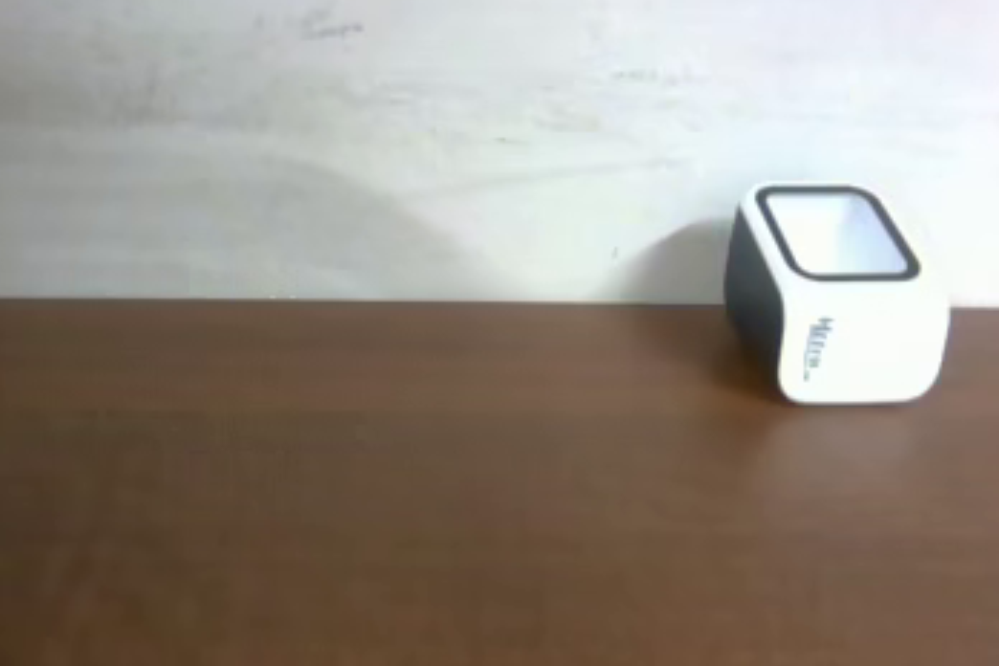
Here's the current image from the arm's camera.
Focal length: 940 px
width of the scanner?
approximately 12.4 centimetres
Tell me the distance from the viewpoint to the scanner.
approximately 48.8 centimetres
